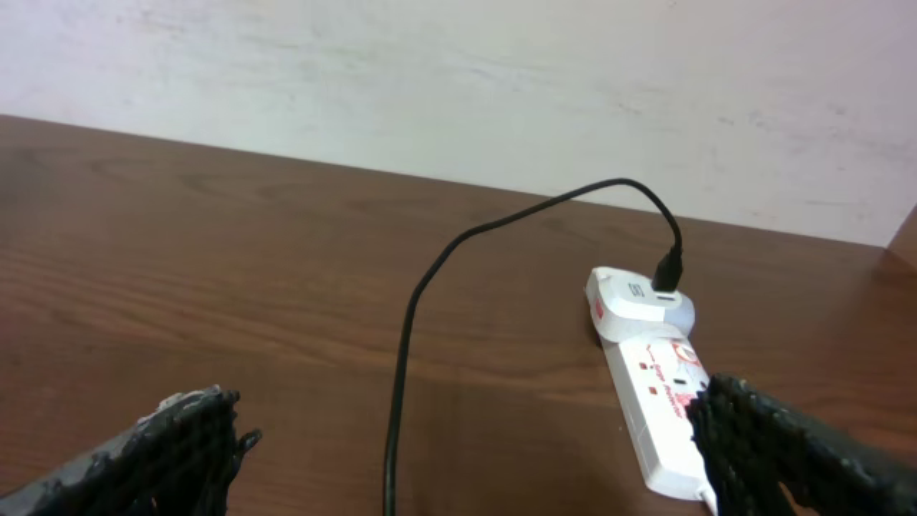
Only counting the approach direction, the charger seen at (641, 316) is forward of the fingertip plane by 20.5 cm.
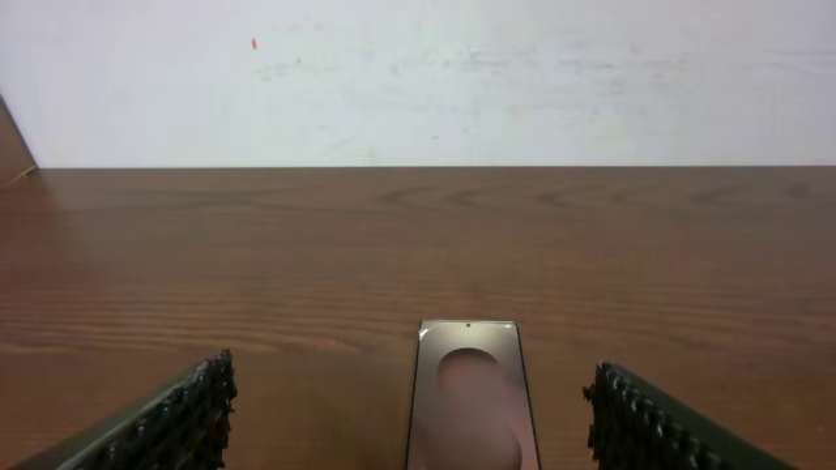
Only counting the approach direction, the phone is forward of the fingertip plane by 12.1 cm.
